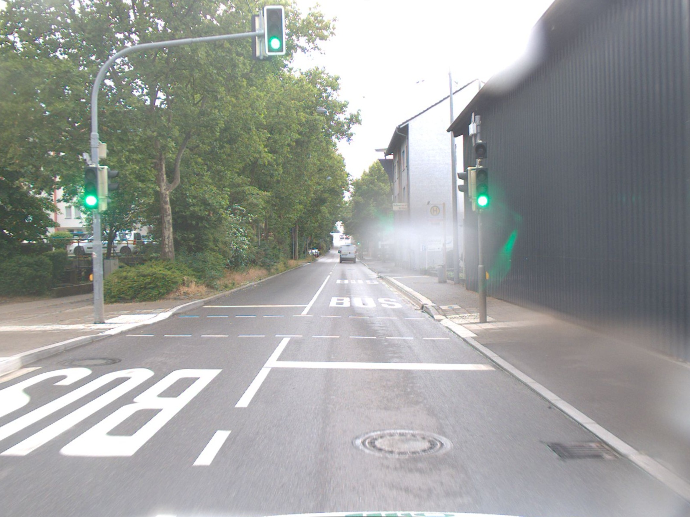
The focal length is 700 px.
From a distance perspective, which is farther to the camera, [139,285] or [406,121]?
[406,121]

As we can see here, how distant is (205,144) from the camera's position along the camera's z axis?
3128 centimetres

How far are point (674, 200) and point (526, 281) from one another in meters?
7.75

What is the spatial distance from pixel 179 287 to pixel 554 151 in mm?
12776

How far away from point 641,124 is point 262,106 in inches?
1007

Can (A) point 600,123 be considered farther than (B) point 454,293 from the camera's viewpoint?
No

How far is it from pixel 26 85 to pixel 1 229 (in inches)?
379

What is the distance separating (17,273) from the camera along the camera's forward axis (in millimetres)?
26300

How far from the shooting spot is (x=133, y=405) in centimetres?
712

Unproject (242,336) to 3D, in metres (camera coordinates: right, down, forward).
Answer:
(-1.93, 1.39, 13.14)

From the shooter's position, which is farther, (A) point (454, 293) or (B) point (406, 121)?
(B) point (406, 121)

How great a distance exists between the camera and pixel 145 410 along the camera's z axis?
6875 millimetres

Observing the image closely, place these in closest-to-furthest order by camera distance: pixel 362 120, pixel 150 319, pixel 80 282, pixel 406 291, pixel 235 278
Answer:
pixel 150 319 < pixel 406 291 < pixel 235 278 < pixel 80 282 < pixel 362 120

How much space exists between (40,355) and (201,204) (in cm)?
1609

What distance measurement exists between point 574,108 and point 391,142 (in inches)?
1727

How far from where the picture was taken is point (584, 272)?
1310 cm

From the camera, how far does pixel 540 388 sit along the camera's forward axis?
7.96m

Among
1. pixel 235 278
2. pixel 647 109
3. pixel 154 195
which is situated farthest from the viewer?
pixel 235 278

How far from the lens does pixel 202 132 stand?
25727 millimetres

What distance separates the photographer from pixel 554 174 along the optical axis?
14842 millimetres

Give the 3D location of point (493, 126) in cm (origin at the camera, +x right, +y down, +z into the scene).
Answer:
(444, -376, 2074)

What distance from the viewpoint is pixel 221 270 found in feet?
94.4

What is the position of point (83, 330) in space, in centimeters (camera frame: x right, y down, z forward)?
(-511, 134, 1375)
